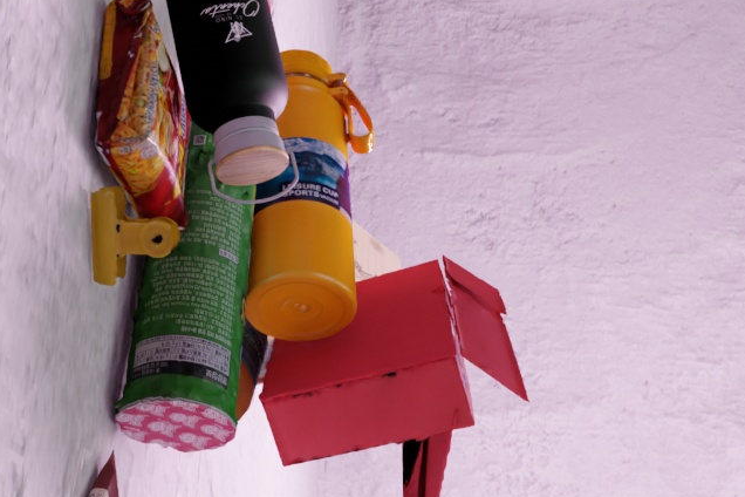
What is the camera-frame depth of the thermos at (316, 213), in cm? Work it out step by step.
Edges: (316, 53), (289, 340)
Physical size across the view ≈ 21.1 cm
Size in pixels = sqrt((316 - 289)^2 + (340 - 53)^2) = 288 px
Focal length ≈ 1070 px
Distance from the camera = focal length * physical size / size in pixels = 1070 * 21.1 / 288 = 78.4 cm
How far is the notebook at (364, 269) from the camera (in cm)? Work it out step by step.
Edges: (256, 377), (398, 258)
Physical size across the view ≈ 20.3 cm
Size in pixels = sqrt((398 - 256)^2 + (377 - 258)^2) = 185 px
Distance from the camera = focal length * physical size / size in pixels = 1070 * 20.3 / 185 = 117.4 cm
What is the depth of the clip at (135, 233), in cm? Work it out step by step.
Edges: (112, 186), (112, 285)
Physical size across the view ≈ 5.4 cm
Size in pixels = 285 - 186 = 99 px
Distance from the camera = focal length * physical size / size in pixels = 1070 * 5.4 / 99 = 58.4 cm
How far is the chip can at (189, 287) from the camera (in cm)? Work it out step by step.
Edges: (210, 131), (149, 443)
Physical size across the view ≈ 20.6 cm
Size in pixels = sqrt((210 - 149)^2 + (443 - 131)^2) = 318 px
Distance from the camera = focal length * physical size / size in pixels = 1070 * 20.6 / 318 = 69.3 cm
